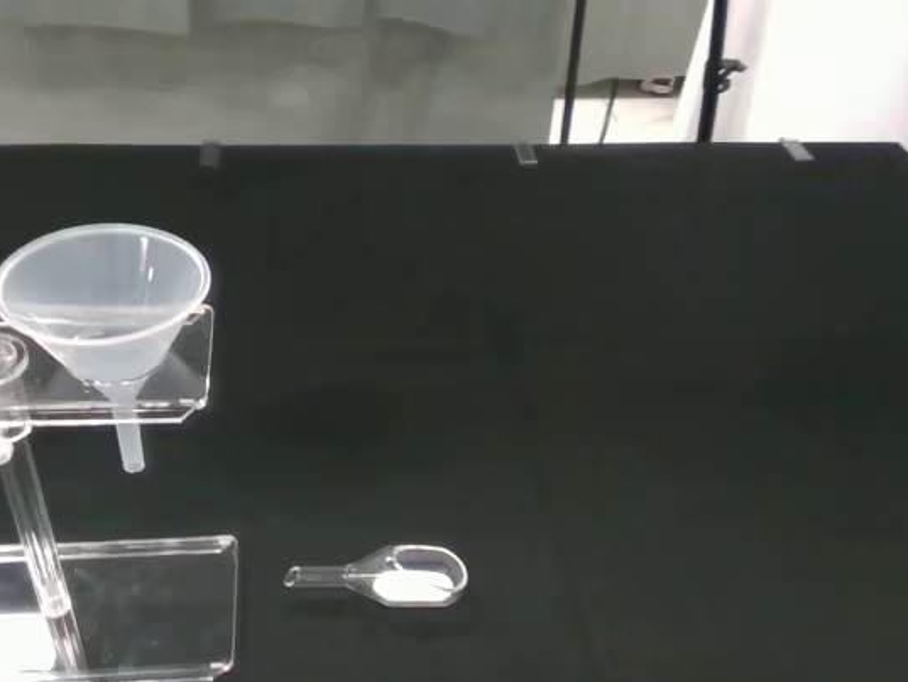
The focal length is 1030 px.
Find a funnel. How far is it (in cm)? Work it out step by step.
Position in the image: (103, 295)
Opposite edges: (68, 369), (203, 259)
Span in pixels = √((203 - 68)² + (369 - 259)²) = 174 px
Actual span ≈ 7.6 cm
Distance = focal length × actual span / span in pixels = 1030 × 7.6 / 174 = 45.0 cm
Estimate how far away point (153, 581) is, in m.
0.60
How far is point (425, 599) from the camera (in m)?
0.60
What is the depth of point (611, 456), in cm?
70.5
